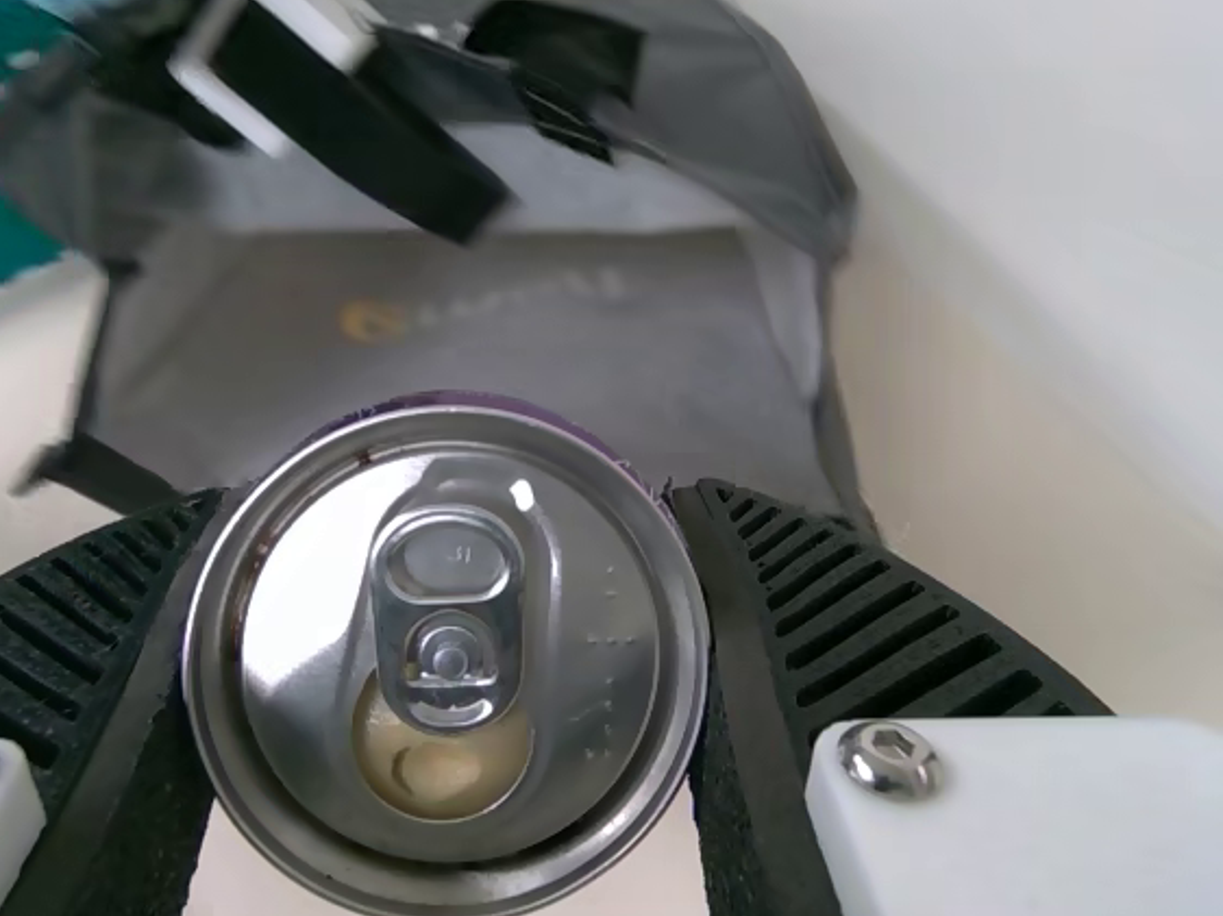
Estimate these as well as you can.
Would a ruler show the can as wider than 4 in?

No

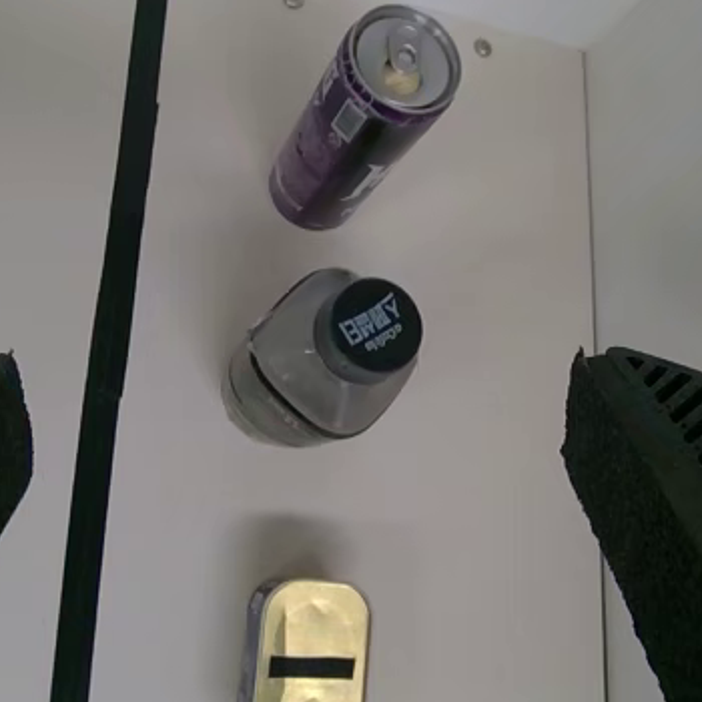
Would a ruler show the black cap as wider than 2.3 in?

No

